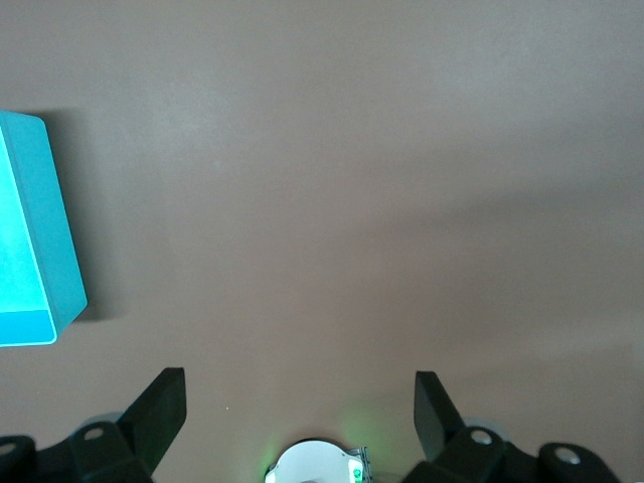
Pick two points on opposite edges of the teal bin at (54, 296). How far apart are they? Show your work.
True size ≈ 31.6 cm
Opposite edges: (43, 123), (43, 343)
Apparent size = 343 - 123 = 220 px
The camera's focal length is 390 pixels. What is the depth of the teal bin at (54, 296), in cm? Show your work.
Distance = focal length * true size / apparent size = 390 * 31.6 / 220 = 56.0 cm
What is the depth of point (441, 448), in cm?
11.6
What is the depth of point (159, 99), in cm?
56.0
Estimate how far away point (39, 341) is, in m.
0.551
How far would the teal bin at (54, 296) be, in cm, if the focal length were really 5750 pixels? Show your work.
Distance = focal length * true size / apparent size = 5750 * 31.6 / 220 = 825.9 cm
